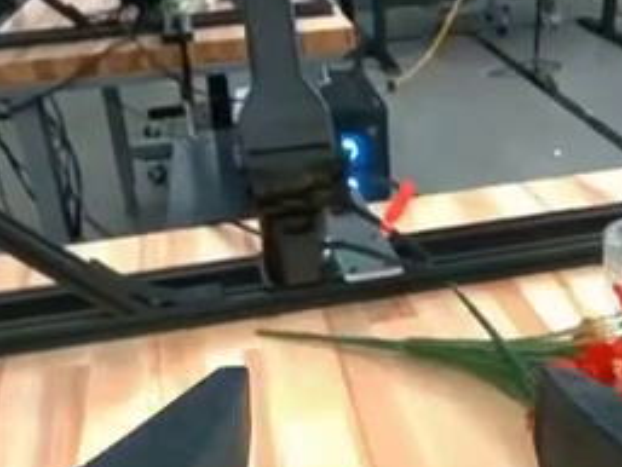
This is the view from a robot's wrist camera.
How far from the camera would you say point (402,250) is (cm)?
Roughly 69.0 cm.
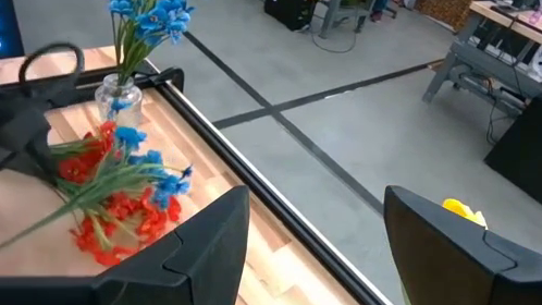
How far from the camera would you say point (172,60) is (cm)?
Roughly 247.4 cm.
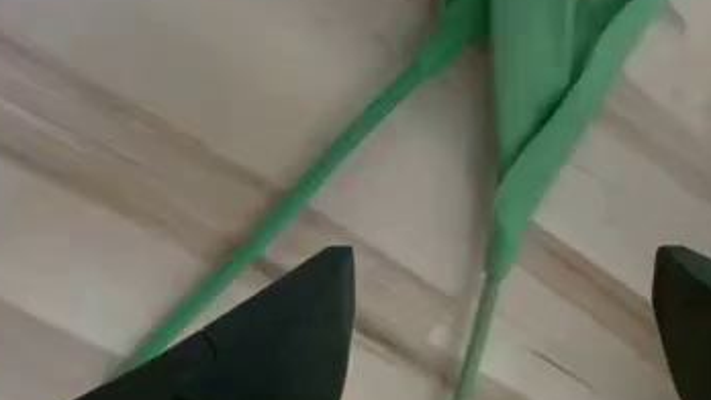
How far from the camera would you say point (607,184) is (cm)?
Roughly 16.5 cm.
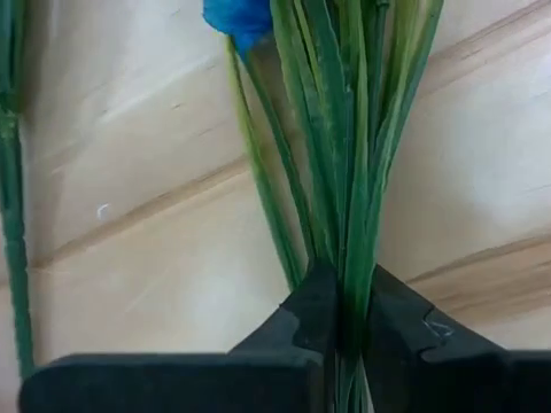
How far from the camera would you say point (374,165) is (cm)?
Roughly 9.5 cm.
